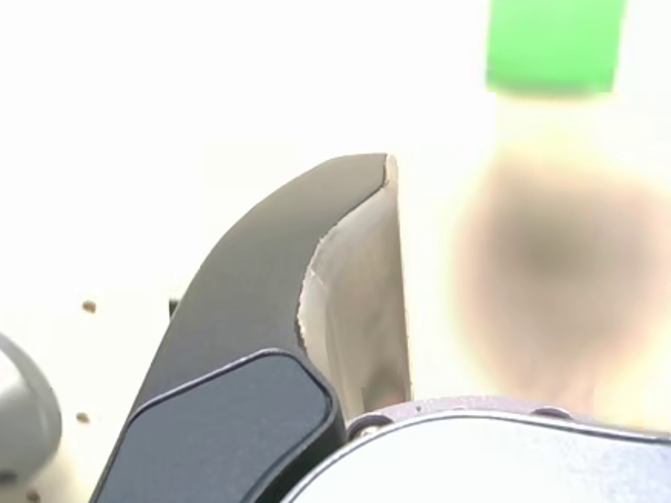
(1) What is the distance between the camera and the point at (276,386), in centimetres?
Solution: 7.0
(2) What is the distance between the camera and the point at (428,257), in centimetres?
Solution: 25.2
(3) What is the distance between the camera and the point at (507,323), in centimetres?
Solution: 25.6
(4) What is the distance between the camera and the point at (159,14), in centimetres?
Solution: 23.7
